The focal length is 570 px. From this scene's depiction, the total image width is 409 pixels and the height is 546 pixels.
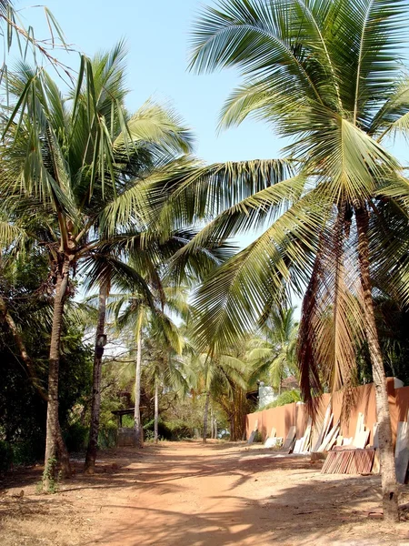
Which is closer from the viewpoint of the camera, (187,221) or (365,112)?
(365,112)

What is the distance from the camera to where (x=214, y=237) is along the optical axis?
8.91 metres

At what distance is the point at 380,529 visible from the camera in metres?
6.12

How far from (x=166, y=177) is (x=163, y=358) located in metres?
27.0

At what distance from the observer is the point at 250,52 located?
7547 mm

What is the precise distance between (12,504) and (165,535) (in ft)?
9.12

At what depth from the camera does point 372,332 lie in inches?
269

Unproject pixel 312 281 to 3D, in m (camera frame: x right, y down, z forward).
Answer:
(1.48, 0.12, 7.79)

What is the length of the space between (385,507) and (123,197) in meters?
6.69

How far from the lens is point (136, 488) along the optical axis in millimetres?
11047

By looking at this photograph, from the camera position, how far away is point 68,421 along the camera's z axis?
1916cm

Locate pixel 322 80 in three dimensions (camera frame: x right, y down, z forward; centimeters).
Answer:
(153, -249, 735)

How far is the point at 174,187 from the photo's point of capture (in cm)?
902

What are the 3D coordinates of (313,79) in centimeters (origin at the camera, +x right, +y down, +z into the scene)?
(142, -252, 740)

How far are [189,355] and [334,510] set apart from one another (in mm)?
33712

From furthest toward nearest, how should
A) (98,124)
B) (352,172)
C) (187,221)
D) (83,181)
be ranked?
(83,181) → (187,221) → (352,172) → (98,124)

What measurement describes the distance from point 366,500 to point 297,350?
7.64 ft

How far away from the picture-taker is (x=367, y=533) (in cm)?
600

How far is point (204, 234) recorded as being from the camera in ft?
28.1

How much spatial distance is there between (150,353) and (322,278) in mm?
29756

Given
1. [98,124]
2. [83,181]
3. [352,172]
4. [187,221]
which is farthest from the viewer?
[83,181]

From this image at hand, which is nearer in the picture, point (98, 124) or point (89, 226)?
point (98, 124)

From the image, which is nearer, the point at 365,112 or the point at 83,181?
the point at 365,112
